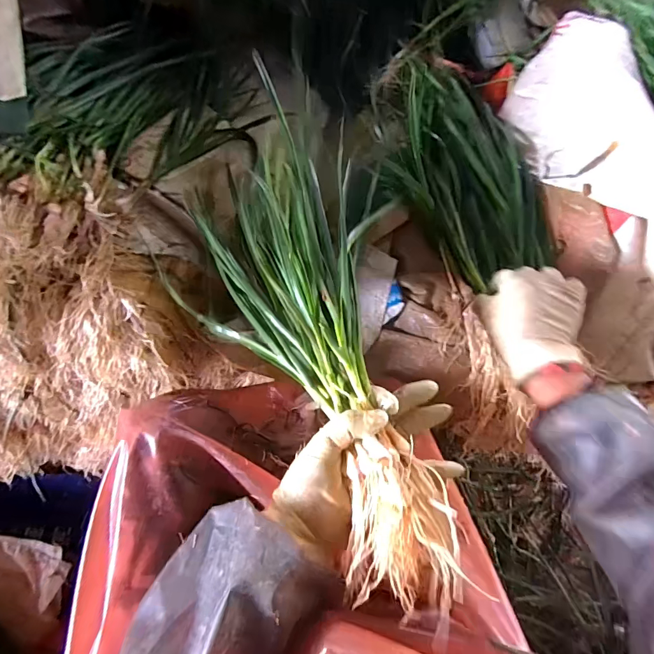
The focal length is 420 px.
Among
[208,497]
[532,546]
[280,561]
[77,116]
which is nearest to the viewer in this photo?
[280,561]

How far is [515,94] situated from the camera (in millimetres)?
566

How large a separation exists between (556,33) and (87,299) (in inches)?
26.90

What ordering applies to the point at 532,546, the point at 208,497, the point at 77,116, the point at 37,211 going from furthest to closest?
1. the point at 532,546
2. the point at 77,116
3. the point at 37,211
4. the point at 208,497

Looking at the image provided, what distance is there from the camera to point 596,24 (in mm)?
526

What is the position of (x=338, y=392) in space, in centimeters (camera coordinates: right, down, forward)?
(0.9, 5.4, 34.1)

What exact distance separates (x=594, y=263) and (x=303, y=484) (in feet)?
1.311

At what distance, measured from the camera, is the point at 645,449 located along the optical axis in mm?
290

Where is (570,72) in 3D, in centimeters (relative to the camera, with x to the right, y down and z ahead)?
(30.5, -32.0, 52.2)

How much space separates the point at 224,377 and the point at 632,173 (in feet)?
1.743

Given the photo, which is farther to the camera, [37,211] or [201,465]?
[37,211]

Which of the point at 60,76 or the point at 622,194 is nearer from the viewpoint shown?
the point at 622,194

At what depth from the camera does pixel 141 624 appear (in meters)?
0.297

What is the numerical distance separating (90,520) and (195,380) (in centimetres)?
20.3

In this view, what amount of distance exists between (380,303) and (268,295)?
20.4 cm

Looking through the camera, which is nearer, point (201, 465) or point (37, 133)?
point (201, 465)

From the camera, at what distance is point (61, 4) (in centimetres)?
68.7

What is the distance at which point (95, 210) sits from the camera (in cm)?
46.1

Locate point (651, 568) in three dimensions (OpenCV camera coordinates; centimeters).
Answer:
(21.6, 16.1, 27.7)

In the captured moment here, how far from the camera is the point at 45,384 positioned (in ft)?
1.587

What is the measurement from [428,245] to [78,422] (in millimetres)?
509

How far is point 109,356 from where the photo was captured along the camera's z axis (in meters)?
0.452

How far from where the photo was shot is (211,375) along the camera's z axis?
0.540 meters
